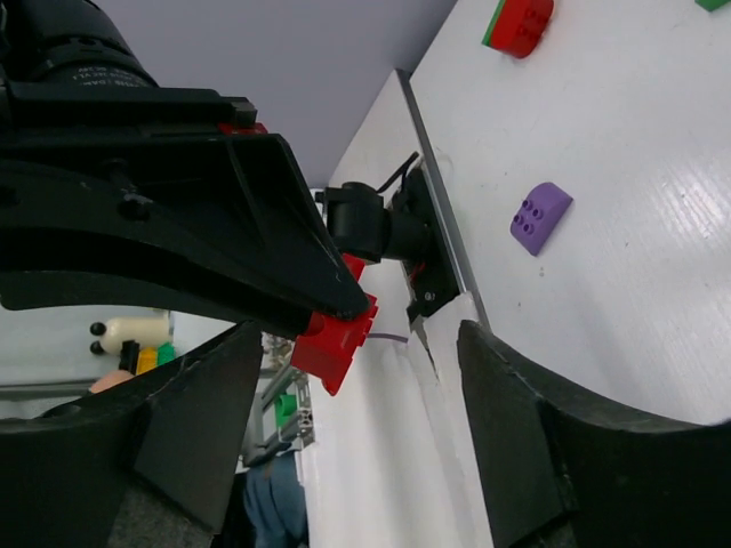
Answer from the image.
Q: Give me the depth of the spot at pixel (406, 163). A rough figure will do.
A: Roughly 614 mm from the viewpoint.
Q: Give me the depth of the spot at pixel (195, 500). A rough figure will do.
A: Roughly 94 mm from the viewpoint.
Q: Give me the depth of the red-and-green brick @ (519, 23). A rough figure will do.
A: Roughly 430 mm from the viewpoint.
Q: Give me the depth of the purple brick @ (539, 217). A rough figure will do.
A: Roughly 398 mm from the viewpoint.
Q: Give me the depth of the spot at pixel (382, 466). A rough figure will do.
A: Roughly 643 mm from the viewpoint.
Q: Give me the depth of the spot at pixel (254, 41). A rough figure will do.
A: Roughly 629 mm from the viewpoint.
